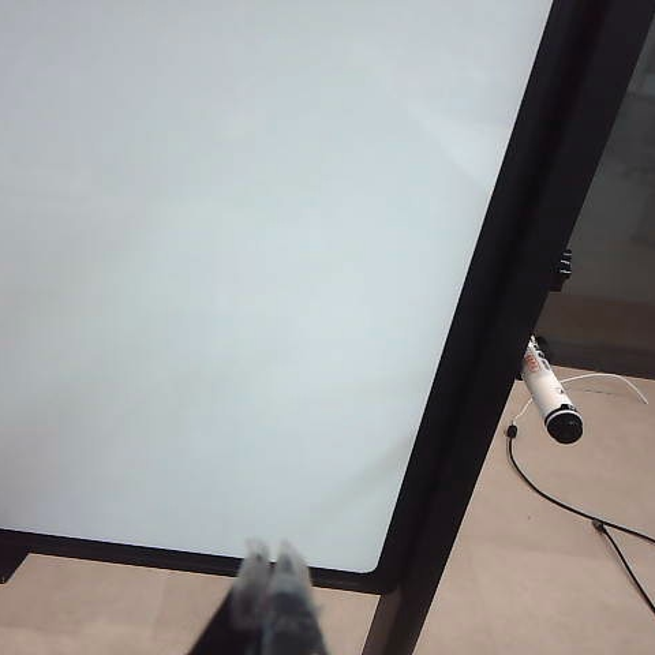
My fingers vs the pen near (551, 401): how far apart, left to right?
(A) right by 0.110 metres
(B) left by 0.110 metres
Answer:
A
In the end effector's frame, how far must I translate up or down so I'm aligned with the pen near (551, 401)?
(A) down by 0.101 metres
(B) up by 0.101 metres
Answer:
A
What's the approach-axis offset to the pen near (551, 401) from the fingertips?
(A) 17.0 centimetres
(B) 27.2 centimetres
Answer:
A
